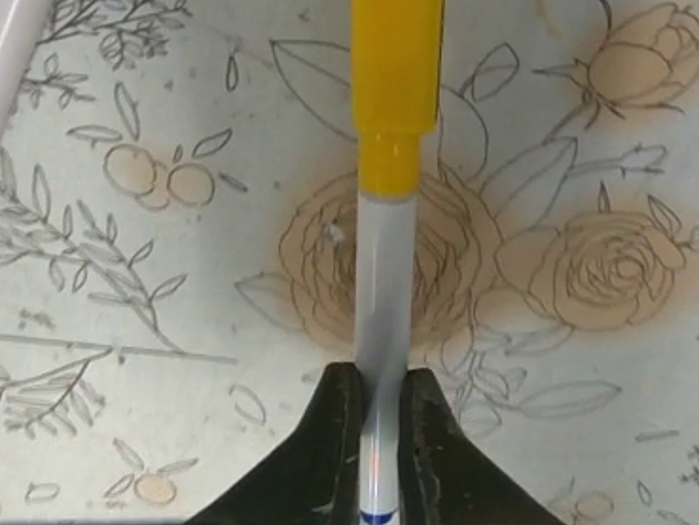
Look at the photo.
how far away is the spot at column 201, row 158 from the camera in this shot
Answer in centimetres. 14.3 centimetres
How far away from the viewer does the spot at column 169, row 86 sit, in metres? 0.137 metres
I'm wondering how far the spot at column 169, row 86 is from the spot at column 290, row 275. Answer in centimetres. 4.0 centimetres
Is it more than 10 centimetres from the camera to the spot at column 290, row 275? yes
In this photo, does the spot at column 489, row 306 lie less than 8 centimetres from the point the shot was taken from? no
